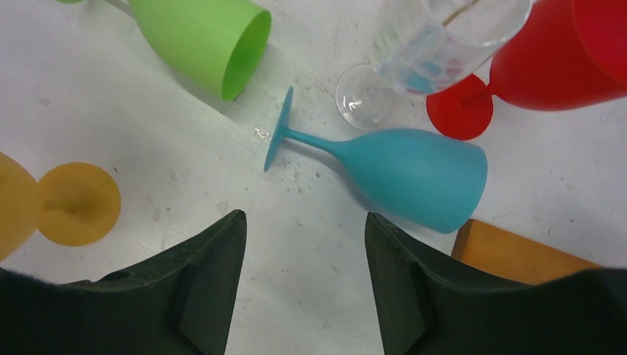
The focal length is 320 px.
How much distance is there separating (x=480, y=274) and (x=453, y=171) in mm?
187

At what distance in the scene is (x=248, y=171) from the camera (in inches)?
12.06

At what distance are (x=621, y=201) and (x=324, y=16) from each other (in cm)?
38.4

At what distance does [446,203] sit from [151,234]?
0.258 metres

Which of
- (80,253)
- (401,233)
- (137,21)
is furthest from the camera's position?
(80,253)

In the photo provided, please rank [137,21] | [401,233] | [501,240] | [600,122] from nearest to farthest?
[401,233]
[137,21]
[501,240]
[600,122]

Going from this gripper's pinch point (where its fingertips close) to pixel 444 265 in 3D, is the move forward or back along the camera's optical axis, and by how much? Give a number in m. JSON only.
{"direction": "back", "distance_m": 0.065}

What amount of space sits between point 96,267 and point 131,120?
0.447ft

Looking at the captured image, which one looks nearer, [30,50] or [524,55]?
[524,55]

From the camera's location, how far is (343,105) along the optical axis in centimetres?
32.1

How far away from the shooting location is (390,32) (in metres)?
0.178

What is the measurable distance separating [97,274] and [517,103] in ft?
1.245

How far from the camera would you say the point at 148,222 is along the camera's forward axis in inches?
11.53

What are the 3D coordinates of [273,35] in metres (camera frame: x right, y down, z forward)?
(-0.037, -0.140, 0.317)

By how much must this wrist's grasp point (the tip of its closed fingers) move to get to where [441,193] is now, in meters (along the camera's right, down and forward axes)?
(0.105, -0.005, 0.101)

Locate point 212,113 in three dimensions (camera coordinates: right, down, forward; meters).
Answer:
(-0.094, -0.060, 0.305)

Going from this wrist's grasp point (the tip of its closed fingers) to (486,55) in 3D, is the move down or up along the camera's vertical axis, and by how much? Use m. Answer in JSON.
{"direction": "up", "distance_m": 0.079}

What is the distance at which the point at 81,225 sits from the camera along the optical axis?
283mm

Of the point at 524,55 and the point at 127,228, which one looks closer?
the point at 524,55

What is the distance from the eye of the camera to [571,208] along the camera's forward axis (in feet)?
1.133

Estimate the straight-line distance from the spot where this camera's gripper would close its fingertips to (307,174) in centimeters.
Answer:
16.5

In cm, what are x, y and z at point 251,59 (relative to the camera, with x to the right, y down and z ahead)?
(-5.6, -10.9, 29.6)

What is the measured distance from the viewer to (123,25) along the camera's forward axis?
11.79 inches

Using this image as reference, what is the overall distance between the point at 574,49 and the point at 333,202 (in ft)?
0.687

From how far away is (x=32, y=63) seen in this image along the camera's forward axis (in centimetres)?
28.8

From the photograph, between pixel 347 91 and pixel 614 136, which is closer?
pixel 347 91

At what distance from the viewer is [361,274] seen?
31.4cm
